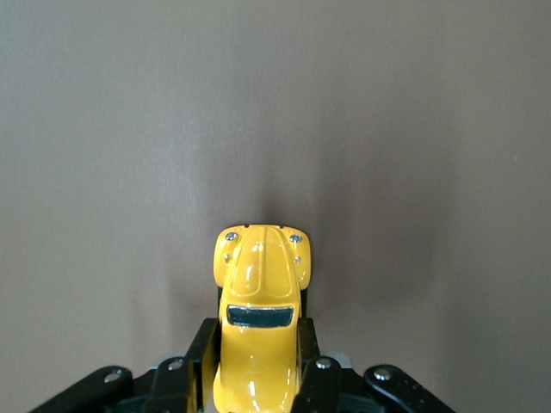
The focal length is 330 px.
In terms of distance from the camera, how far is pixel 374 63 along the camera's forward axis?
0.165 m

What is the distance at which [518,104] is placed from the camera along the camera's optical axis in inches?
6.59

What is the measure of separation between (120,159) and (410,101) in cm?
14.8

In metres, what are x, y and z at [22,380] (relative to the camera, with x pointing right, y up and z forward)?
(-0.133, -0.089, 0.173)

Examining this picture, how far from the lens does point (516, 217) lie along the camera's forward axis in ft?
0.562

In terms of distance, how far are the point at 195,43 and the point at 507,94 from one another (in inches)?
6.22

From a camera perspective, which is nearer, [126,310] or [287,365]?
[287,365]

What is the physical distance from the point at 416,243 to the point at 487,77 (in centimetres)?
9.1

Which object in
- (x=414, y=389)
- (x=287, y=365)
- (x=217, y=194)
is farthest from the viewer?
(x=217, y=194)

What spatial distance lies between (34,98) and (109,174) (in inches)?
2.03

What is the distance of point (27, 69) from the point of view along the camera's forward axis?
0.162 metres

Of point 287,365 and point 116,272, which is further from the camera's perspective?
point 116,272

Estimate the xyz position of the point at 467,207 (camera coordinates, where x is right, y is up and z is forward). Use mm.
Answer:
(97, 1, 171)

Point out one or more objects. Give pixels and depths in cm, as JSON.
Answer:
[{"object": "yellow beetle car", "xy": [257, 284], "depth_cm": 15.1}]

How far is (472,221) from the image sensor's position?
0.561ft

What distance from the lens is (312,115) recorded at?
166mm

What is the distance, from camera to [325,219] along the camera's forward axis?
17.0 cm

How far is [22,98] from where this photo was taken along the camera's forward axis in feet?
0.535
